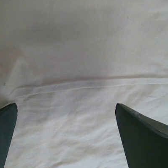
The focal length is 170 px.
Tell me how far the end effector's fingertips are from the cloth at (71, 59). In cm, please. Just the number.
4.3
